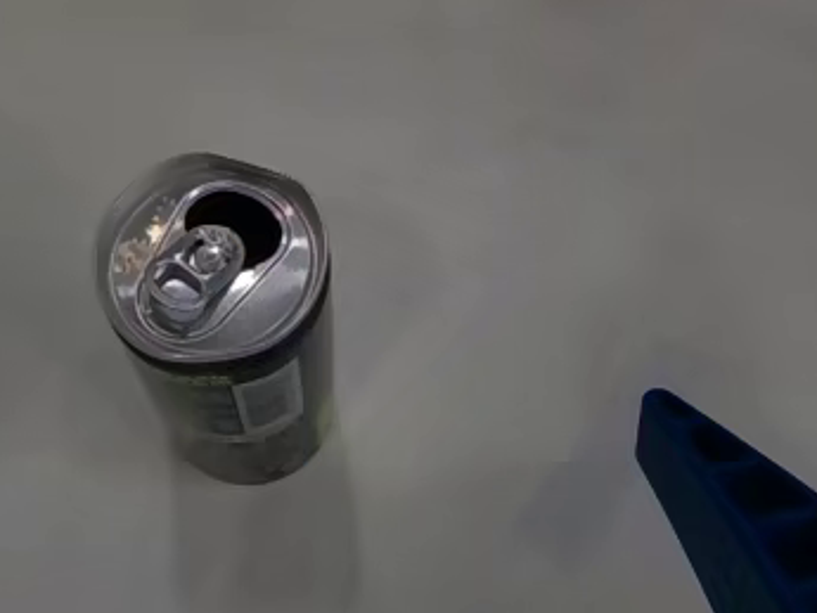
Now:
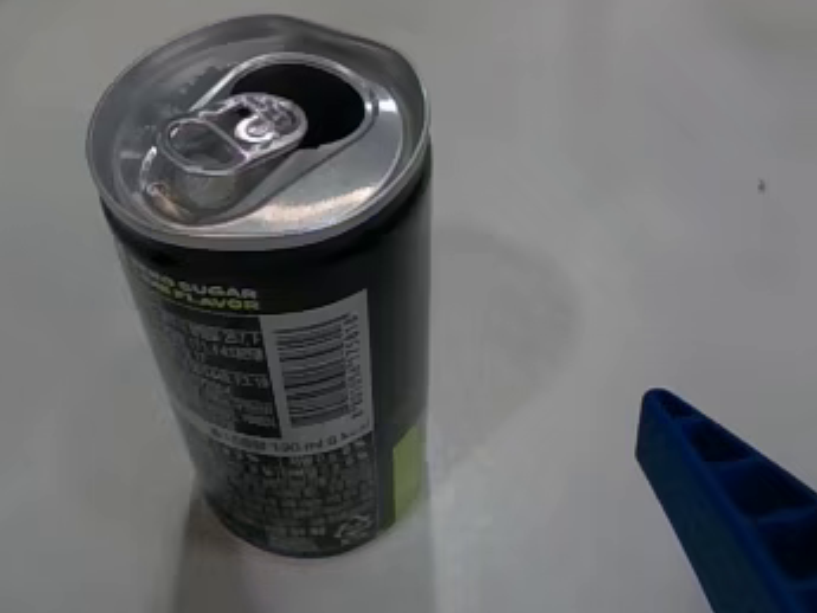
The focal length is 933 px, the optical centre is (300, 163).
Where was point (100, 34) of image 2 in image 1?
[3, 40]
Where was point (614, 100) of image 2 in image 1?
[451, 69]
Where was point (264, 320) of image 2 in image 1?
[234, 387]
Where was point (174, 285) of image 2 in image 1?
[172, 376]
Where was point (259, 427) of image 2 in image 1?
[229, 430]
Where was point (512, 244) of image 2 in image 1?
[382, 212]
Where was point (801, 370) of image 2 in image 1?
[592, 290]
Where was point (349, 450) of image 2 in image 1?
[288, 428]
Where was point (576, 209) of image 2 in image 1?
[428, 174]
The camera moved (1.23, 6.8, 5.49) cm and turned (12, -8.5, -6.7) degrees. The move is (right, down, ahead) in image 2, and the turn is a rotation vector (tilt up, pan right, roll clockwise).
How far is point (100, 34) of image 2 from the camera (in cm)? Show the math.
Same point in image 1: (3, 40)
Lens distortion: small
With the camera's turn undone = (3, 40) rotated by (-12, 8.5, 6.7) degrees = (156, 213)
Shift in y = 213 − 34 = 179 px
Pixels from centre = 213 − 163 = 50 px
Depth = (focal length × move down − pixels from centre × move ahead) ÷ shift = (933 × 6.8 − 50 × 5.49) ÷ 179 = (6344.4 − 274.5) ÷ 179 = 6069.9 ÷ 179 = 33.9 cm
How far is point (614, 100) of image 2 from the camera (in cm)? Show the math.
Same point in image 1: (451, 69)
Lens distortion: small
With the camera's turn undone = (451, 69) rotated by (-12, 8.5, 6.7) degrees = (597, 293)
Shift in y = 293 − 100 = 193 px
Pixels from centre = 293 − 163 = 130 px
Depth = (focal length × move down − pixels from centre × move ahead) ÷ shift = (933 × 6.8 − 130 × 5.49) ÷ 193 = (6344.4 − 713.7) ÷ 193 = 5630.7 ÷ 193 = 29.2 cm
